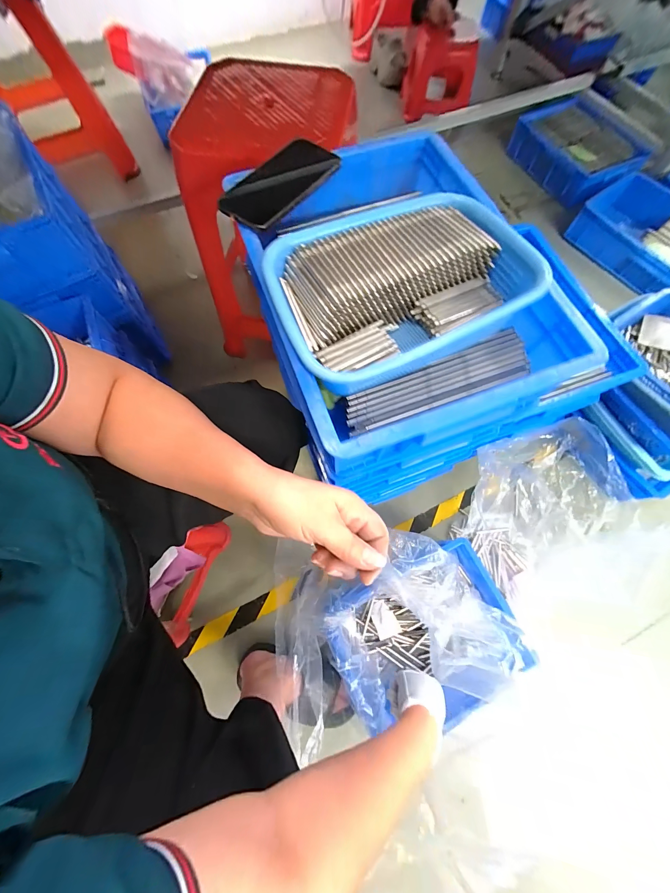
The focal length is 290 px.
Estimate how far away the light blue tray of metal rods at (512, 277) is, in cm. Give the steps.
Edges: (282, 328), (522, 237)
Physical span ≈ 30.3 cm
Span in the image = √((522 − 282)² + (328 − 237)²) = 257 px
Distance from the camera = focal length × physical span ÷ span in the image = 290 × 30.3 ÷ 257 = 34.2 cm
